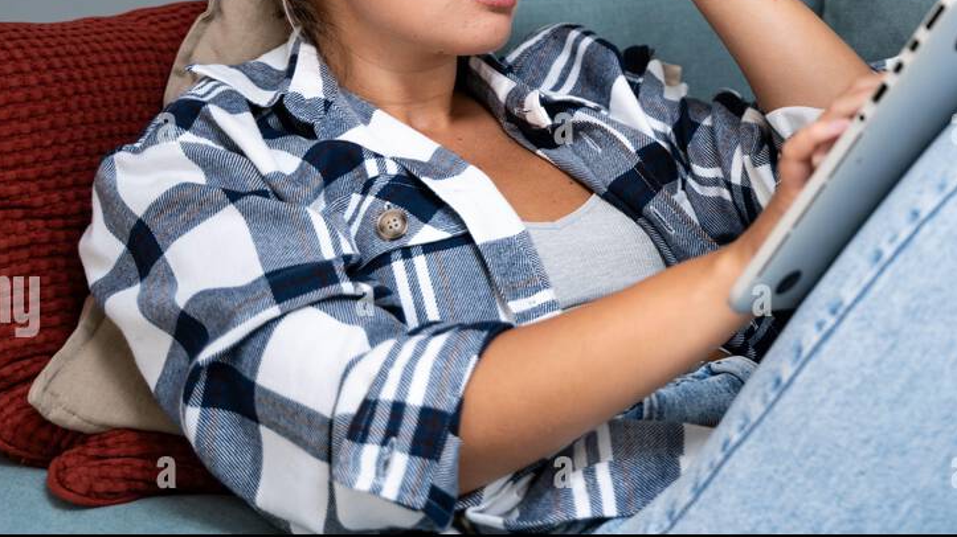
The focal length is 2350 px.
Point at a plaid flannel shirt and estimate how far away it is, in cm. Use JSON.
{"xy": [409, 278], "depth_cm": 160.0}
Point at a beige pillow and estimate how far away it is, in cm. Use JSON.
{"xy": [97, 341], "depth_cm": 160.1}
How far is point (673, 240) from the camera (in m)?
1.772
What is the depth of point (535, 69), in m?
1.876
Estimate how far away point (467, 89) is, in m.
1.886
